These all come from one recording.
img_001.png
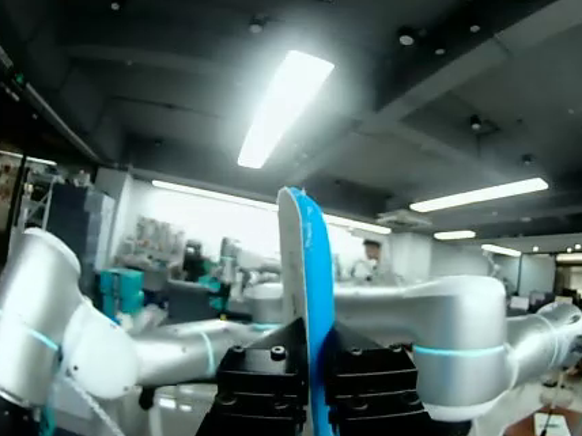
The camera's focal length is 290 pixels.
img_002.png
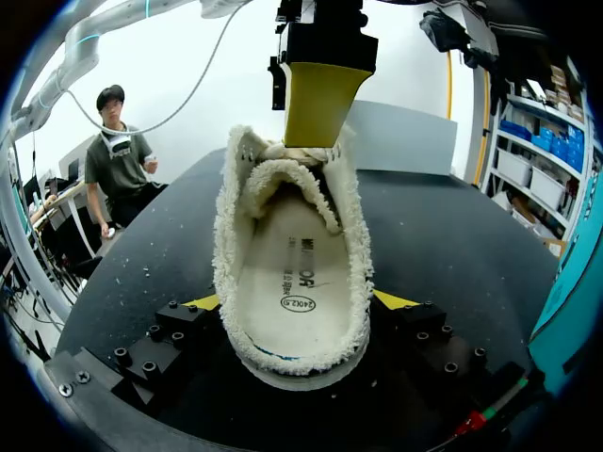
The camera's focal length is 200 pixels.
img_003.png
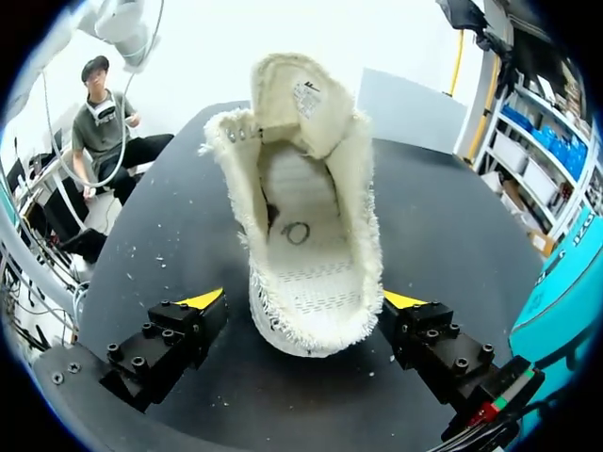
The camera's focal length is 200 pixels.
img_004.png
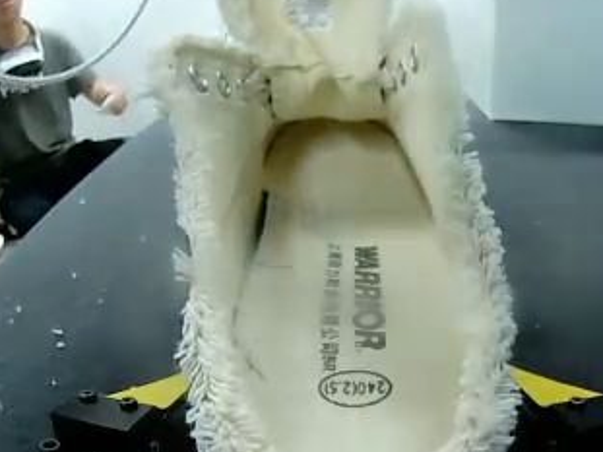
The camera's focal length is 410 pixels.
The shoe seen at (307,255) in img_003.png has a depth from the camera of 0.14 m.
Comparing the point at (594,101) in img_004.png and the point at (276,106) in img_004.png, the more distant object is the point at (594,101) in img_004.png.
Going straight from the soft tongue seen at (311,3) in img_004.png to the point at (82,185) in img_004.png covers 0.25 m.
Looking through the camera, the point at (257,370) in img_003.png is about 0.09 m away.
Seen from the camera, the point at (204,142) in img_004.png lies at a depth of 0.11 m.
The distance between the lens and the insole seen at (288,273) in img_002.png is 0.11 m.
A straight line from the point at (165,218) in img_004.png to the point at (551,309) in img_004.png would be 0.20 m long.
